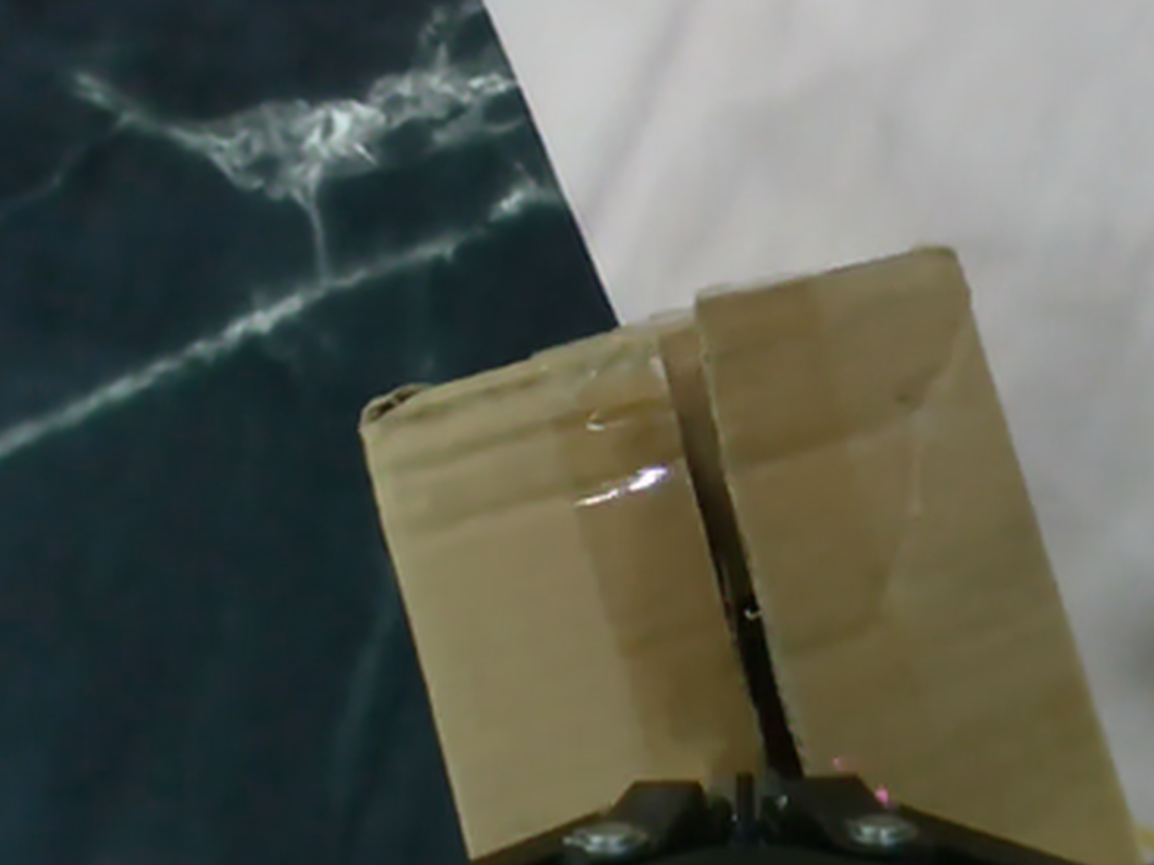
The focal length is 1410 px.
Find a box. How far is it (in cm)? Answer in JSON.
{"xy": [738, 462], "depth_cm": 21.7}
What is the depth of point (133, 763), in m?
0.394
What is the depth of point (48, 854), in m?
0.394
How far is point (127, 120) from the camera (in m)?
0.400
